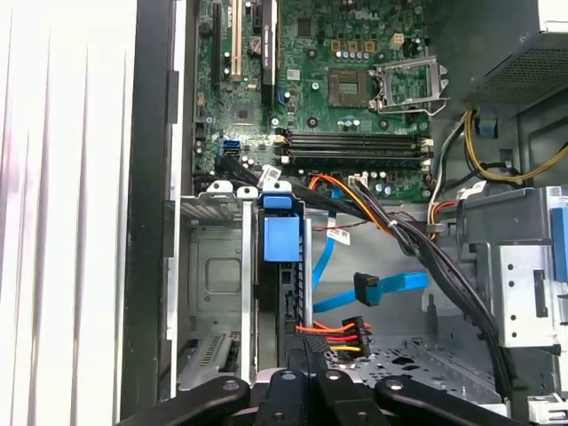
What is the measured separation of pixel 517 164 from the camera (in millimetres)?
383

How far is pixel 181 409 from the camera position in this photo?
9.6cm

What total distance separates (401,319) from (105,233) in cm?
31.9

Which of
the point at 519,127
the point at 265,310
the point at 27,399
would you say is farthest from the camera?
the point at 519,127

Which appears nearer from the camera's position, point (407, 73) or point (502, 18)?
point (502, 18)

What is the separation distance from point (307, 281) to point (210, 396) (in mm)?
122

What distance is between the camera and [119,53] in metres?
0.379

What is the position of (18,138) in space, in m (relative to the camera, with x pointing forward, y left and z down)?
(0.363, 0.275, -0.081)

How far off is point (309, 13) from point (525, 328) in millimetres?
351

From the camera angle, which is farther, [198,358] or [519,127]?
[519,127]

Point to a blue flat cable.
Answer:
(390, 287)

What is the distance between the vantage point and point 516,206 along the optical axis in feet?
0.802

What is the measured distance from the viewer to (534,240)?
8.92 inches

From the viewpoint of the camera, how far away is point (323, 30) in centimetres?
36.5

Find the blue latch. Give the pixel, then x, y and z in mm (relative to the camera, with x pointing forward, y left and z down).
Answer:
[282,234], at (210, 0, 11)

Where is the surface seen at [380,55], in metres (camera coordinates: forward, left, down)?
(0.374, -0.105, -0.173)

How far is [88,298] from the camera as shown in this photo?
352mm

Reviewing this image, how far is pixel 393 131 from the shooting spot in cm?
36.8

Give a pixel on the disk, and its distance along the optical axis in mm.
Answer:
(293,303), 214 mm

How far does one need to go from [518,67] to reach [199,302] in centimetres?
34.8
